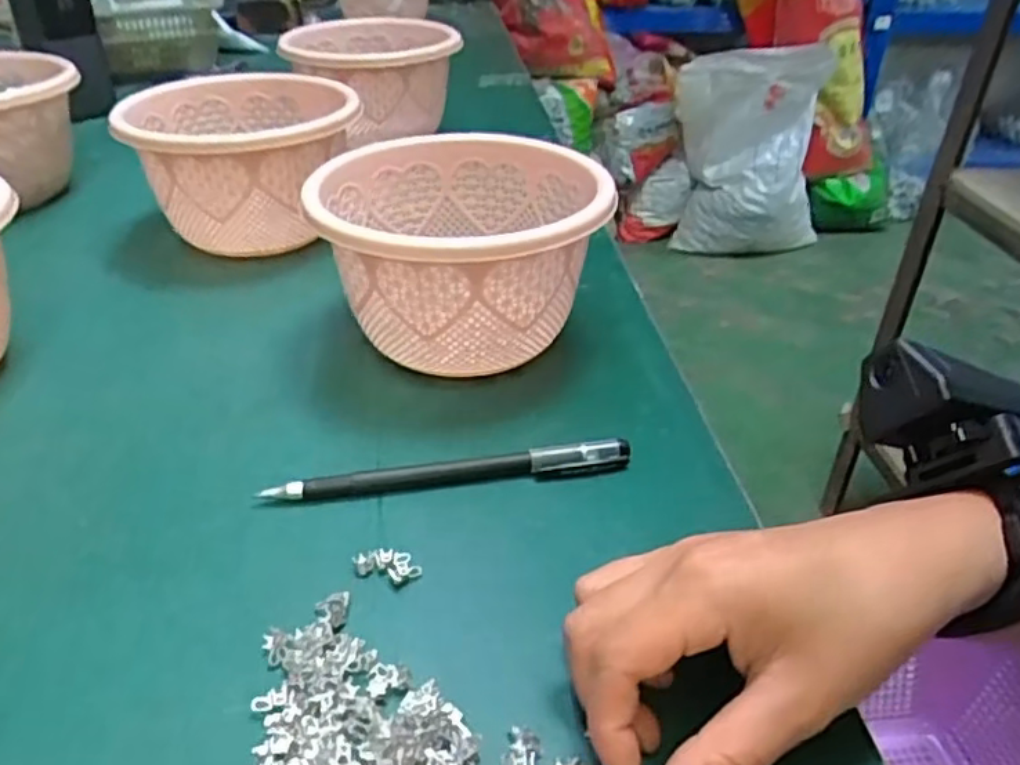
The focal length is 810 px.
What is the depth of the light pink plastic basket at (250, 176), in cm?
52.5
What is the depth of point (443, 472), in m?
0.335
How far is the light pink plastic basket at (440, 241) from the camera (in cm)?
41.3
